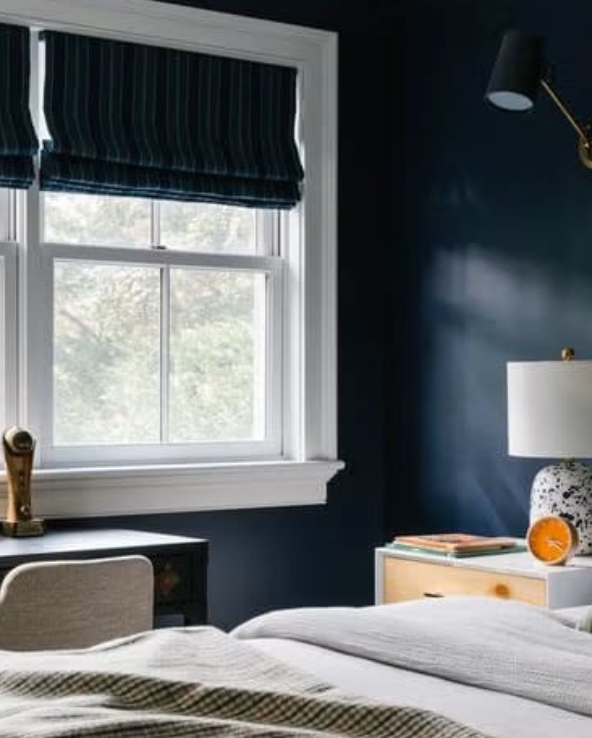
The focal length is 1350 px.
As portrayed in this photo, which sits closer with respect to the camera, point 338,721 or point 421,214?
point 338,721

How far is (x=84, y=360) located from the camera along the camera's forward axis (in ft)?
14.1

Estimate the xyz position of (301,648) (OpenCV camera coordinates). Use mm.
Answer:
(11, 552, 2663)

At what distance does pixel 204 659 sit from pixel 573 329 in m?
2.09

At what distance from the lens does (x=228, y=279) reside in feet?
15.1

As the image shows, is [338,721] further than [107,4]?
No

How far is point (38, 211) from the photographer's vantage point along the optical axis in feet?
13.6

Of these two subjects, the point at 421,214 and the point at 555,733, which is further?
the point at 421,214

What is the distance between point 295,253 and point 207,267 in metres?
0.34

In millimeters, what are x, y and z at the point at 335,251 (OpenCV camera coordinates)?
(138, -408, 4736)

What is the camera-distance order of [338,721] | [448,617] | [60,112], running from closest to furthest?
[338,721]
[448,617]
[60,112]

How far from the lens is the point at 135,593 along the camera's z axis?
3.20m

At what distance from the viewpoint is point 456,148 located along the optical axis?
4.64m

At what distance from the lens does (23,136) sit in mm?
4048

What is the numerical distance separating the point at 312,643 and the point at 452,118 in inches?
96.7

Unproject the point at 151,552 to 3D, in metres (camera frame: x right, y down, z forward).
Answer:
(-0.38, 0.49, 3.57)

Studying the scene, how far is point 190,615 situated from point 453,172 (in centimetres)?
187

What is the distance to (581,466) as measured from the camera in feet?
12.9

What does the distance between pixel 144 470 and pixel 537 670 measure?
2.27 meters

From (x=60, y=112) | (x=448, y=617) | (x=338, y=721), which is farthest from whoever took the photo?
(x=60, y=112)

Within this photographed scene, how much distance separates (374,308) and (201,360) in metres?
0.72

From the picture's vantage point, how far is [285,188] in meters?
4.63

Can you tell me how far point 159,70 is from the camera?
4363mm
